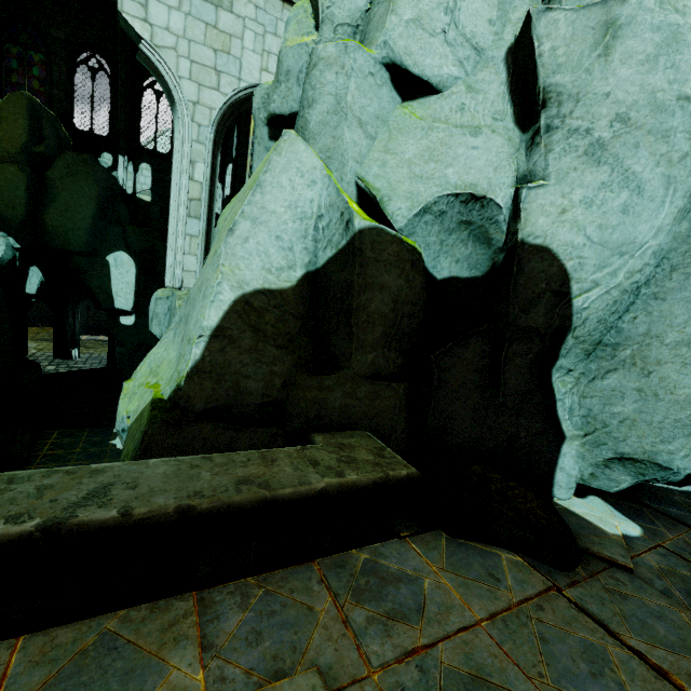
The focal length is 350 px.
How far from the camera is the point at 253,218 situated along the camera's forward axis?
12.4 feet

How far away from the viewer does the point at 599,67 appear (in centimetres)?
342

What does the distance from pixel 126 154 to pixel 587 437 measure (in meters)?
25.6

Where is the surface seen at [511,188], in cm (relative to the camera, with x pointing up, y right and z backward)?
(177, 187, -389)

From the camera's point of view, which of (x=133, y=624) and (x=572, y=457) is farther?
(x=572, y=457)

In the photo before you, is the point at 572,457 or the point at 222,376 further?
the point at 572,457

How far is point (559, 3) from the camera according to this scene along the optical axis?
4.08 m

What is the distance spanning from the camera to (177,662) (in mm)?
1975

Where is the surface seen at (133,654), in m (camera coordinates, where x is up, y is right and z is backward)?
(-1.77, -1.22, -1.98)

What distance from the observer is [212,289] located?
11.9 feet

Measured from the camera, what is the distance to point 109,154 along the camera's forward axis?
65.3 feet

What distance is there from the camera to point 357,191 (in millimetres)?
4238

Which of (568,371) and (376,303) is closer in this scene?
(376,303)

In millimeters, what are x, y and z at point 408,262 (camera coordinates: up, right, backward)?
(946, 724, -3959)

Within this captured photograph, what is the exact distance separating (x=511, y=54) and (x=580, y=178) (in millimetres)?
1817

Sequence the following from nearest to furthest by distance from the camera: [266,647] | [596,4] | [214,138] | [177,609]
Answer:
[266,647] < [177,609] < [596,4] < [214,138]

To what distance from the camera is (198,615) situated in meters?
2.28

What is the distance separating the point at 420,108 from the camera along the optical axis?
4.27 meters

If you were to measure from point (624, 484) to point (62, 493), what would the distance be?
5.51 m

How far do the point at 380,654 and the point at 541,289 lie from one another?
3564 mm

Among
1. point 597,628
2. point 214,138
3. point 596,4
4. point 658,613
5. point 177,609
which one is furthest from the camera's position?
point 214,138

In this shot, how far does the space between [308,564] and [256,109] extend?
573cm

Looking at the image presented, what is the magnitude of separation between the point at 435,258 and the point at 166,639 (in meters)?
4.32
